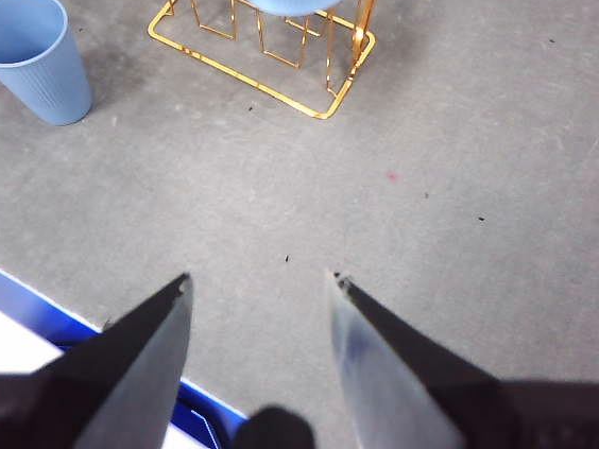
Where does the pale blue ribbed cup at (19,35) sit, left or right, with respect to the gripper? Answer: left
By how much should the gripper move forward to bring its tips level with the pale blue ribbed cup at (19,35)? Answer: ~36.6 centimetres
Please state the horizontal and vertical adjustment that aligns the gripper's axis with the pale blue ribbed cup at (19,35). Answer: left by 23.0 centimetres, up by 4.7 centimetres
